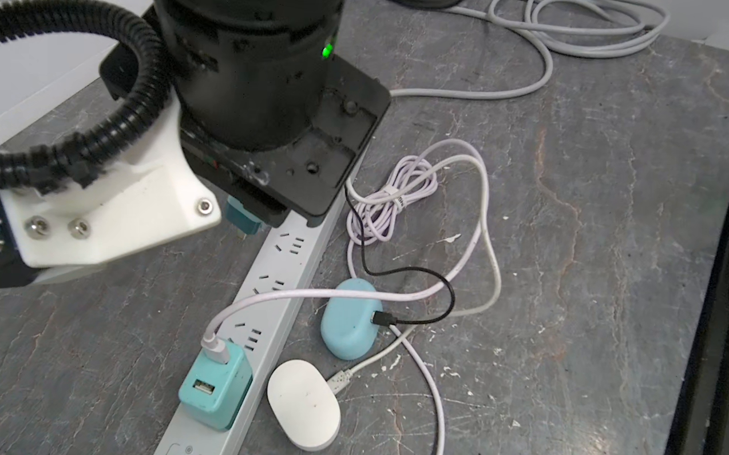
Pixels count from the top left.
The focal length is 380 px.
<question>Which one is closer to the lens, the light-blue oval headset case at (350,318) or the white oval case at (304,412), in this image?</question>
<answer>the white oval case</answer>
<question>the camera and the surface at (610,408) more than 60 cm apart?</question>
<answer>no</answer>
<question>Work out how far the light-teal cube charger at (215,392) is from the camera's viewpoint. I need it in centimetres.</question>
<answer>19.9 cm</answer>
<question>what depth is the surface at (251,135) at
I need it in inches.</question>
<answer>5.7 in</answer>
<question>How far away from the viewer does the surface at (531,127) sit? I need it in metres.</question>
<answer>0.451 m</answer>
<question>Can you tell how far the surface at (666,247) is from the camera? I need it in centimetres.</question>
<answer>36.1 cm</answer>
